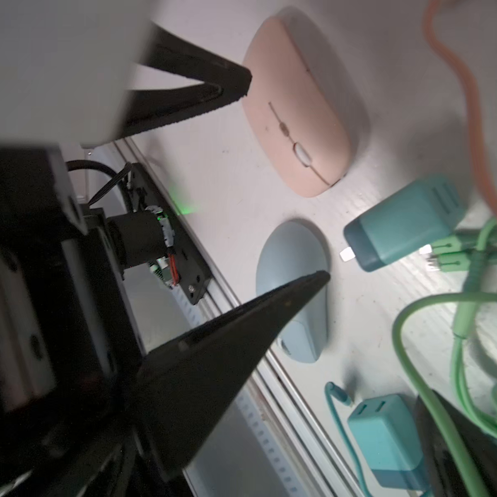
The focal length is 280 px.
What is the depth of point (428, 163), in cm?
14.0
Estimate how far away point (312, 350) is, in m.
0.212
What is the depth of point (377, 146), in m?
0.156
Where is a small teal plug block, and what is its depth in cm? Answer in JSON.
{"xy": [422, 213], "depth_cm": 11.0}
